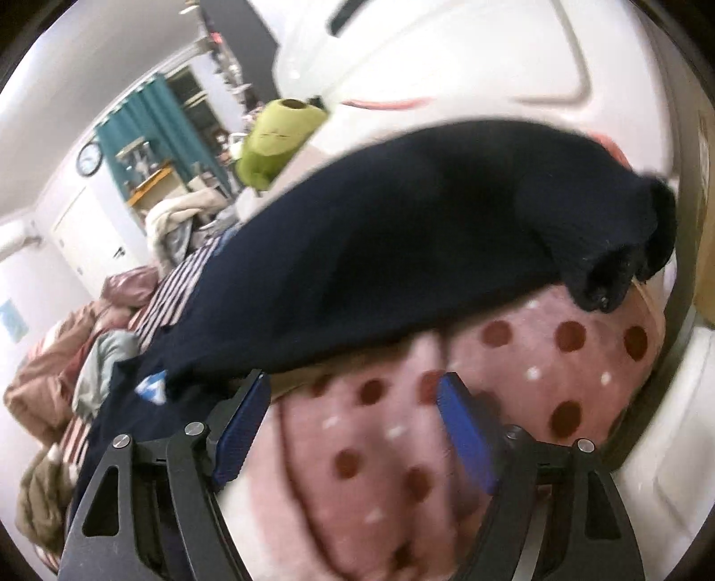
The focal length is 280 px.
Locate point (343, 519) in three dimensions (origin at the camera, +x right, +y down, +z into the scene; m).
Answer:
(-0.004, 0.108, 0.107)

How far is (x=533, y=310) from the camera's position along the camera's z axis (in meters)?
0.130

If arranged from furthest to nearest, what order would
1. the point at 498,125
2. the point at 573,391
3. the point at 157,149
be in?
the point at 157,149, the point at 498,125, the point at 573,391

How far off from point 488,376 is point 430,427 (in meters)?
0.039

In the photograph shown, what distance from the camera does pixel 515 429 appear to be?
0.068 meters

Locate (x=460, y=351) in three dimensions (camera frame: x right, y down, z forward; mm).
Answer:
(59, 26, 141)

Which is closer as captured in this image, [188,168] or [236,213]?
[236,213]

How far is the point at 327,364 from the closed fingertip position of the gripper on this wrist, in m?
0.060

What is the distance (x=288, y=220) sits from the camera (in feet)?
0.622

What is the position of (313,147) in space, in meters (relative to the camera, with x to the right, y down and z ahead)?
(-0.090, -0.358, 0.557)

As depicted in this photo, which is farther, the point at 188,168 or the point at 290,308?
the point at 188,168

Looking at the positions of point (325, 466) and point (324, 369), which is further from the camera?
point (324, 369)

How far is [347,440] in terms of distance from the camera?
139 millimetres

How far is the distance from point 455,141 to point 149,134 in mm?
3285

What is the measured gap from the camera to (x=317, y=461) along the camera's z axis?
5.44 inches

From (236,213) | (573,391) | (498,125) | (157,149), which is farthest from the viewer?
(157,149)

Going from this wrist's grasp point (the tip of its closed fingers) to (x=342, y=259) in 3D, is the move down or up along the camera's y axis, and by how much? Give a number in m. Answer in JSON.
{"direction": "up", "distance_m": 0.063}

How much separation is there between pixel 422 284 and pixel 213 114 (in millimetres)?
3280

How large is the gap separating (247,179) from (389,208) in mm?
628

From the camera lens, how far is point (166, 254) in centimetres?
159.3

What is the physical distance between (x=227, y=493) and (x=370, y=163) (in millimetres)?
247

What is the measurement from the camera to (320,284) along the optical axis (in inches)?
6.78

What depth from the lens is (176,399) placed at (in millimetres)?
183

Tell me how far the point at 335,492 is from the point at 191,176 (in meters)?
3.065

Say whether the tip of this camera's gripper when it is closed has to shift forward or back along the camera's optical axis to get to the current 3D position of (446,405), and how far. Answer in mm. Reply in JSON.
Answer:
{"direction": "back", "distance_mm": 30}

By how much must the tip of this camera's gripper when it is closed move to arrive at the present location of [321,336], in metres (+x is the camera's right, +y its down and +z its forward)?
(-0.020, -0.016, 0.039)

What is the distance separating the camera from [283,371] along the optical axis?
0.176 m
